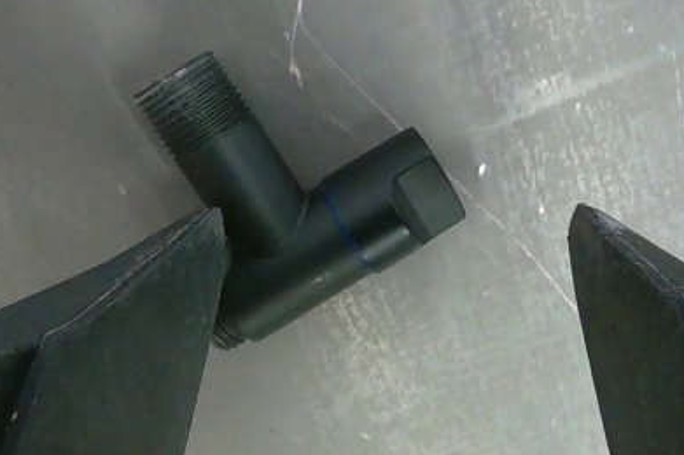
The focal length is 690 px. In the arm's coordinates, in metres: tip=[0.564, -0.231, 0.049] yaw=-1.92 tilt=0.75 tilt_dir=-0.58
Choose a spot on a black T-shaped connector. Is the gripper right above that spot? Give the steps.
Black T-shaped connector: at (294, 217)
Spot straight below the gripper: (394, 227)
Error right in the picture: about -0.021 m
Error up in the picture: about 0.003 m
Picture right, in the arm's axes = (cos(yaw), sin(yaw)) = (cos(-1.92), sin(-1.92)) = (-0.342, -0.940)
Picture up, in the arm's axes = (-sin(yaw), cos(yaw)) = (0.940, -0.342)
Move = error right * picture right + error up * picture up = -0.021 * (-0.342, -0.940) + 0.003 * (0.940, -0.342) = (0.010, 0.019) m
Target = tip + move = (0.564, -0.231) + (0.010, 0.019) = (0.574, -0.212) m
Distance to move = sqrt(0.010^2 + 0.019^2) = 0.021 m
Lined up (within 0.02 m)? 0.021 >= 0.02, so no
